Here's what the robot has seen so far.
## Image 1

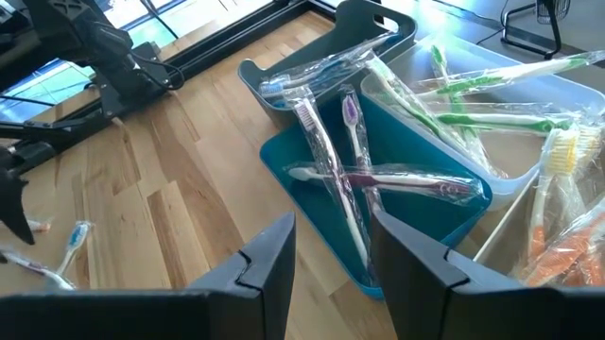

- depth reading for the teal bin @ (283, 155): 32.9 centimeters.
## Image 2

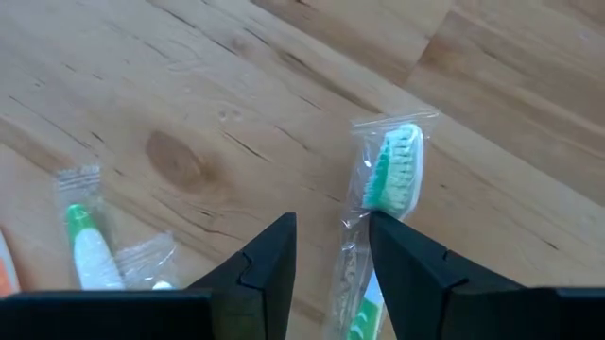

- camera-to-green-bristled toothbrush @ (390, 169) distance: 10.4 centimeters.
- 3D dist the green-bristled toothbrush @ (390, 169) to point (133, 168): 9.9 centimeters.
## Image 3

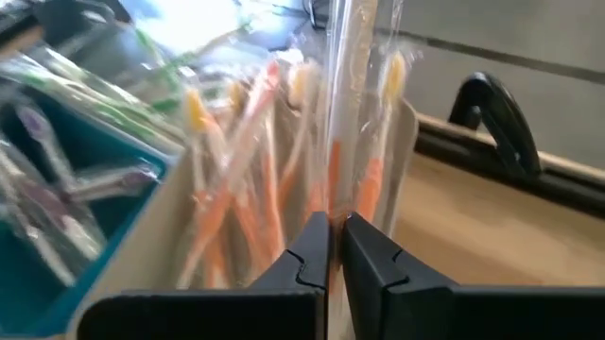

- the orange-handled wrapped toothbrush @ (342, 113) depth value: 9.4 centimeters.
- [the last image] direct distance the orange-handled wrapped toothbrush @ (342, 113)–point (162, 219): 14.2 centimeters.
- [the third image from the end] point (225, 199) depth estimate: 37.1 centimeters.
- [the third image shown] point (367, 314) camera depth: 7.0 centimeters.
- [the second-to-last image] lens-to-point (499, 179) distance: 10.5 centimeters.
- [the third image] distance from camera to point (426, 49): 160.0 centimeters.
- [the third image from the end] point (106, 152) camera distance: 49.2 centimeters.
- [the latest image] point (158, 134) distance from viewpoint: 25.7 centimeters.
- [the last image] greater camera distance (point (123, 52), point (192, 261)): Point (123, 52).
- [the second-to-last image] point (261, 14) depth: 10.6 centimeters.
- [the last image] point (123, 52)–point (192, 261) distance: 25.9 centimeters.
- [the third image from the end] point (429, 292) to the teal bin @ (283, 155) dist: 27.2 centimeters.
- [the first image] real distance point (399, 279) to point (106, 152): 54.5 centimeters.
